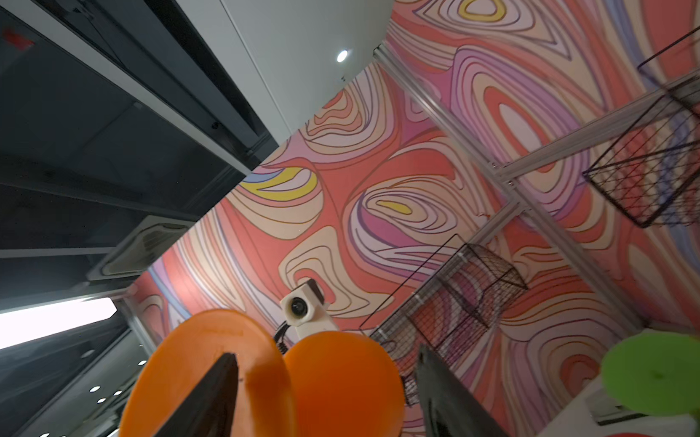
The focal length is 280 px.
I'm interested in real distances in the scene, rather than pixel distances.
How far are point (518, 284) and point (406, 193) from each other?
13.99 inches

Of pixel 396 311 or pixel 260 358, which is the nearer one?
pixel 260 358

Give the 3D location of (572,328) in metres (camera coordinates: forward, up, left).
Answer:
(0.801, -0.262, -0.564)

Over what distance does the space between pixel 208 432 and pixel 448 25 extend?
764 millimetres

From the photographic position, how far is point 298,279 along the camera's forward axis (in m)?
0.80

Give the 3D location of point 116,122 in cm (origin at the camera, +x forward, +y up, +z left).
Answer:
(240.2, 84.4, 218.8)

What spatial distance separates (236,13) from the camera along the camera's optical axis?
1700 millimetres

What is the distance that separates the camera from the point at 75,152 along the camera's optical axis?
7.655ft

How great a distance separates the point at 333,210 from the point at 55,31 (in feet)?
4.66

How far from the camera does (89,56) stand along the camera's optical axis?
1.21 metres

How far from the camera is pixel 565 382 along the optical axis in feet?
2.58

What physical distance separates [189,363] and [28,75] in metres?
2.88

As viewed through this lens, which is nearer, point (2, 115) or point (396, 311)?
point (396, 311)

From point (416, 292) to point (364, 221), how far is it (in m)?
0.22

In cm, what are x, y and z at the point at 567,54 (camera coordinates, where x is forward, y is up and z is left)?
(49.8, 25.8, -35.9)

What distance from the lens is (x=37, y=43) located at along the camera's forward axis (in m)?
1.11

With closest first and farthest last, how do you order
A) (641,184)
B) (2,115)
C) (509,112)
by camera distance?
(641,184)
(509,112)
(2,115)

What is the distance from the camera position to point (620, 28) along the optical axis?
1.390 feet

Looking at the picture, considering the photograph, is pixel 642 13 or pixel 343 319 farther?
pixel 343 319

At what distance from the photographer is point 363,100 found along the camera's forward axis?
852 millimetres

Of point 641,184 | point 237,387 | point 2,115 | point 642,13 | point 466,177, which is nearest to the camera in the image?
point 237,387

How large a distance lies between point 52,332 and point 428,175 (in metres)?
0.96

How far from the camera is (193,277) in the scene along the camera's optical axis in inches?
31.42
